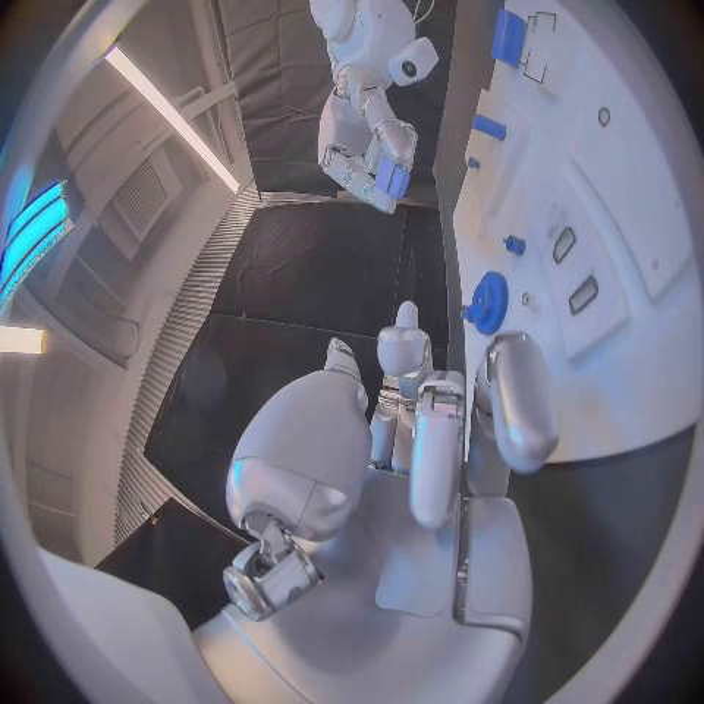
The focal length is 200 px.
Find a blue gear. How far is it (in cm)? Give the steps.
Position in the image: (486, 301)
Endpoints: (476, 328), (503, 278)
Size in pixels = √((503 - 476)² + (328 - 278)²) = 57 px
True size ≈ 5.8 cm
Distance = focal length · true size / size in pixels = 200 · 5.8 / 57 = 20.4 cm
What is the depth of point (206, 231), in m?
1.257
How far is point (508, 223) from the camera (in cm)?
17.3
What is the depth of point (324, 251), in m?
0.985
